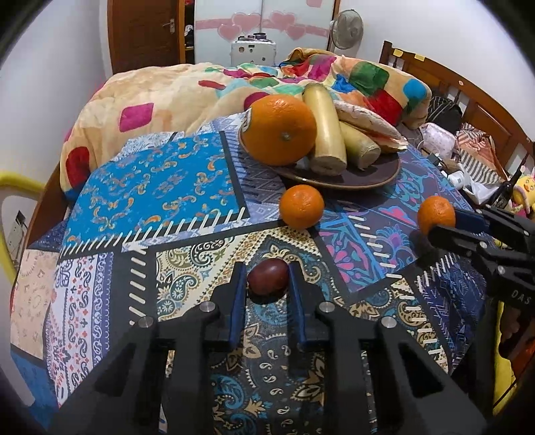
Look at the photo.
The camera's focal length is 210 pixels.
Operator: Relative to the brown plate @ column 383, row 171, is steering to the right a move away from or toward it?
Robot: toward
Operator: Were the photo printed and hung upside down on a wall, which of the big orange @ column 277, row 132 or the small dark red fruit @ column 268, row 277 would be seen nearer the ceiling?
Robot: the small dark red fruit
